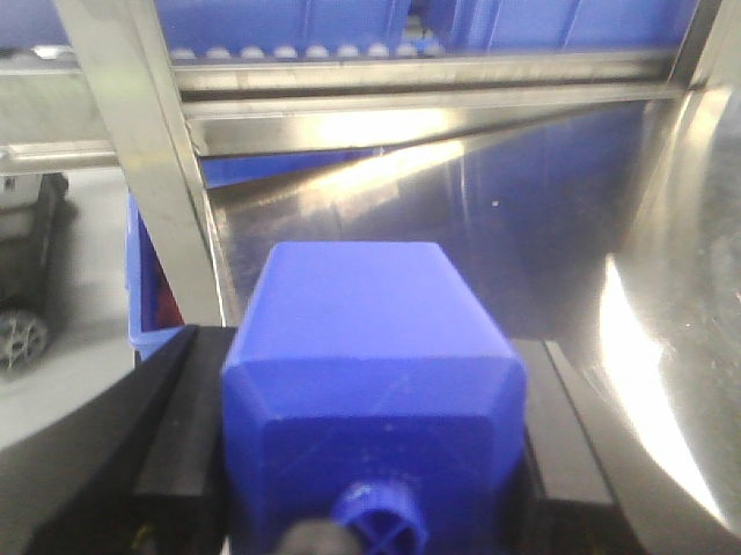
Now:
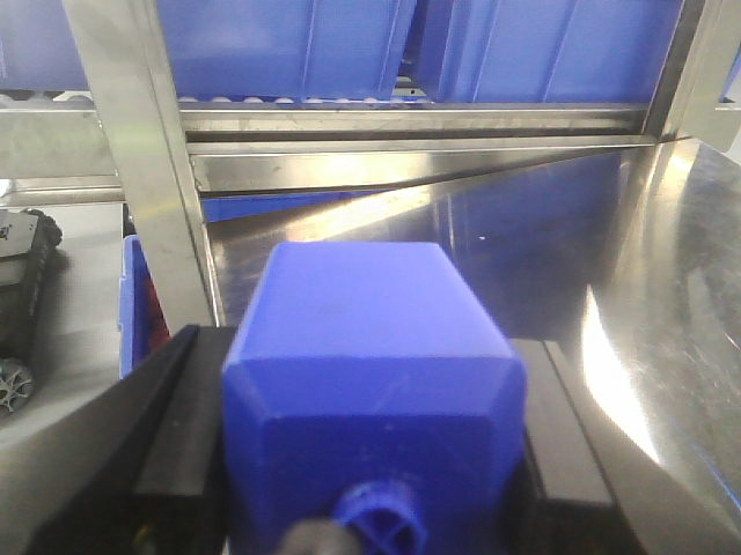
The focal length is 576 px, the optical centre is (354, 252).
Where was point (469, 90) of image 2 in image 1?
[484, 36]
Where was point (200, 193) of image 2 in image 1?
[199, 157]
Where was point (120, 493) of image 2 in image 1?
on the gripper
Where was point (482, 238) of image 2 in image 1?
[495, 204]
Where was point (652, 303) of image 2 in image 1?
[673, 275]
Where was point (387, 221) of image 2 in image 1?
[396, 183]
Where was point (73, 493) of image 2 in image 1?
on the gripper
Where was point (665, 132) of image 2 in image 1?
[694, 80]
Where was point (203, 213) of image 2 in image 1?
[203, 178]
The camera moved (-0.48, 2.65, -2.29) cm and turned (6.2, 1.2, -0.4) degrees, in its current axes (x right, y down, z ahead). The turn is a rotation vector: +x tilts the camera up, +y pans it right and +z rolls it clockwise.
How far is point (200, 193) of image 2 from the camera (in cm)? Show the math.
Match in image 1: (199, 157)
Lens distortion: small
With the camera's turn undone = (199, 157) rotated by (-6.2, -1.2, 0.4) degrees = (188, 219)
Disparity in y = 219 - 193 = 26 px
Pixels from centre = 219 - 252 = -33 px
Depth = (focal length × move down - pixels from centre × move ahead) / disparity = (576 × 2.65 - (-33) × (-2.29)) / 26 = (1526.4 - 75.57) / 26 = 1450.83 / 26 = 55.8 cm
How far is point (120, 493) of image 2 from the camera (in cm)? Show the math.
Match in image 1: it moves with the camera, so can't triangulate
Depth by eye ≈ 7.2 cm
